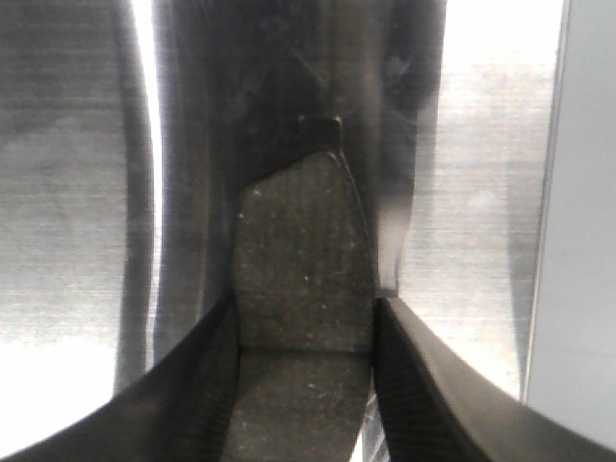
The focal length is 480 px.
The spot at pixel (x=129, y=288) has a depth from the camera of 0.134m.
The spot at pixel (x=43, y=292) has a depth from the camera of 0.137m.
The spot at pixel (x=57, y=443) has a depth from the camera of 0.064m.
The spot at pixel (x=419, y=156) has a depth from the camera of 0.124m.
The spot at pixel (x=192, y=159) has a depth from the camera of 0.127m.
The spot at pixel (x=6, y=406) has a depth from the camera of 0.146m.
